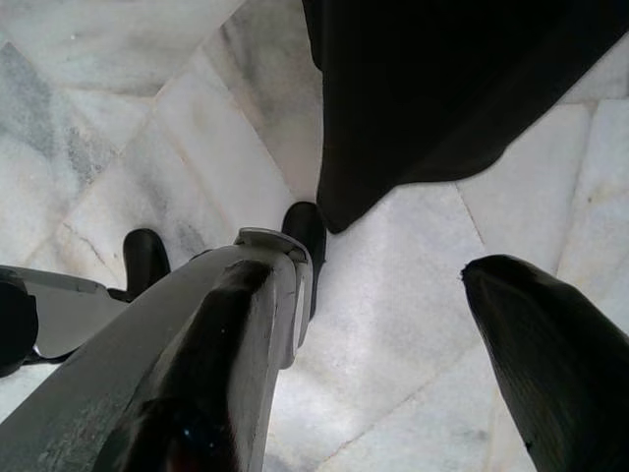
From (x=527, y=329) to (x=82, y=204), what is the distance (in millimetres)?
729

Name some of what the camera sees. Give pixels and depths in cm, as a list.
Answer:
- marble floor (148,148): 64.2 cm

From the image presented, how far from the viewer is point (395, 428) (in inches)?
25.42

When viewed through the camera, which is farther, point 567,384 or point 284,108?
point 284,108

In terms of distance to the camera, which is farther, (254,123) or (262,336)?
(254,123)

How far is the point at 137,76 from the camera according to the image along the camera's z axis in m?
0.633

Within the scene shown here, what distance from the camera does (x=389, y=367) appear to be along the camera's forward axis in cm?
63.7

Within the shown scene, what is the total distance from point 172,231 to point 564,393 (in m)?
0.645

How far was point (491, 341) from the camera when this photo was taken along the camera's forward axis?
0.091 m

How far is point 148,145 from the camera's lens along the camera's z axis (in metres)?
0.641

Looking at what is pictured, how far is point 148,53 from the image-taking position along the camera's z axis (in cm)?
62.9

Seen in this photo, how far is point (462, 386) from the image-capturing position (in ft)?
2.059

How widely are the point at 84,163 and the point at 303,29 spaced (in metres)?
0.414

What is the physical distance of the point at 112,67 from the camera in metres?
0.636

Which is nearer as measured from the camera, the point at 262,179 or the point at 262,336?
the point at 262,336

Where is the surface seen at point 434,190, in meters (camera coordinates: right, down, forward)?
(0.182, -0.062, 0.607)

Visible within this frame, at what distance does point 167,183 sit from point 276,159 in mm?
182

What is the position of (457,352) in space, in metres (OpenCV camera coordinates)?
(0.223, 0.189, 0.623)
